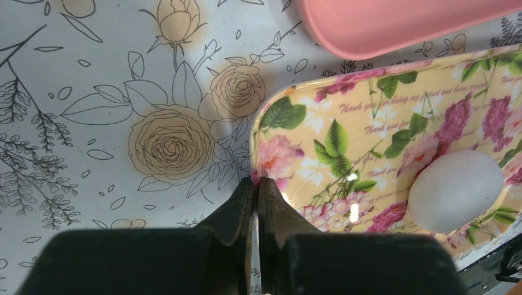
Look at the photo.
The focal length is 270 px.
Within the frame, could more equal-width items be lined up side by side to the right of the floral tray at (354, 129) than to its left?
No

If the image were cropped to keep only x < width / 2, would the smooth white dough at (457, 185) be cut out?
Yes

